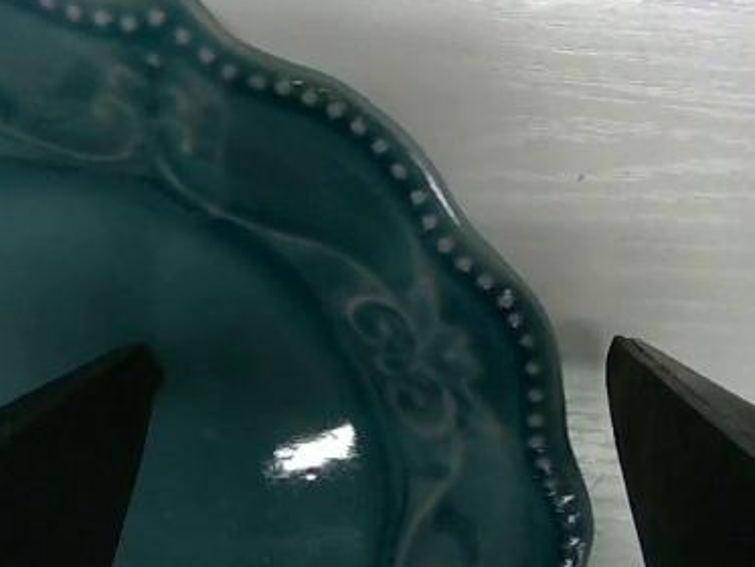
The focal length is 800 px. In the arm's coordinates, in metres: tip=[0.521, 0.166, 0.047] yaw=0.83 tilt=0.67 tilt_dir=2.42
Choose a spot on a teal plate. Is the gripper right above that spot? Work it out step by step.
Teal plate: at (27, 169)
Going straight down, the gripper lands at: (378, 358)
Error right in the image ≈ -0.062 m
Error up in the image ≈ 0.037 m
Image right, in the arm's axes = (cos(yaw), sin(yaw)) = (cos(0.83), sin(0.83)) = (0.675, 0.738)
Image up, in the arm's axes = (-sin(yaw), cos(yaw)) = (-0.738, 0.675)
Move = error right × image right + error up × image up = -0.062 × (0.675, 0.738) + 0.037 × (-0.738, 0.675) = (-0.069, -0.021) m
Target = tip + move = (0.521, 0.166) + (-0.069, -0.021) = (0.452, 0.145) m
Distance to move = √((-0.069)² + (-0.021)²) = 0.072 m
Lined up (within 0.02 m)? 0.072 ≥ 0.02, so no
